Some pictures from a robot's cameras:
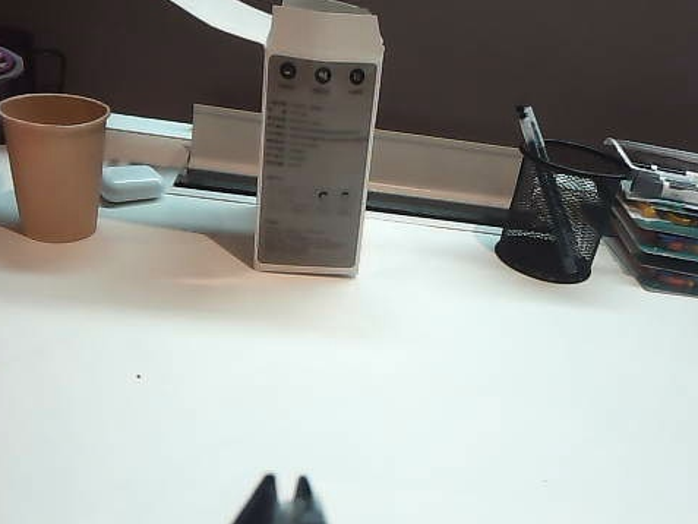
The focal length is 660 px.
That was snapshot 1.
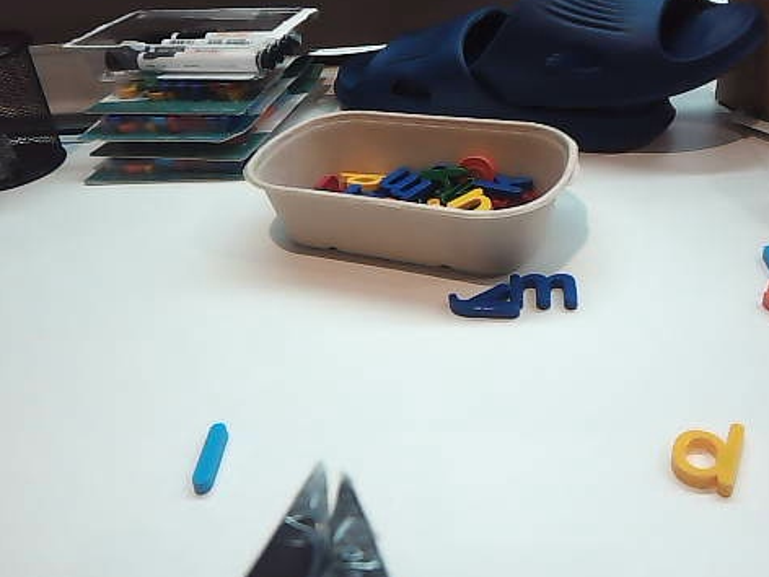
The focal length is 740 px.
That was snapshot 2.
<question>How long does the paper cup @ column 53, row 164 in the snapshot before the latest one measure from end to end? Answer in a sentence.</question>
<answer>The actual length of the paper cup @ column 53, row 164 in the snapshot before the latest one is close to 11 cm.</answer>
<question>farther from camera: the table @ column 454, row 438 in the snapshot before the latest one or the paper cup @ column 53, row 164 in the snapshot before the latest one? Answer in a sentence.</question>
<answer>Between the table @ column 454, row 438 in the snapshot before the latest one and the paper cup @ column 53, row 164 in the snapshot before the latest one, the more distant from the lens is the paper cup.</answer>
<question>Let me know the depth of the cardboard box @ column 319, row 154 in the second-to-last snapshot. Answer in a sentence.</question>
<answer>Measured from the camera, the cardboard box @ column 319, row 154 in the second-to-last snapshot is 46 cm away.</answer>
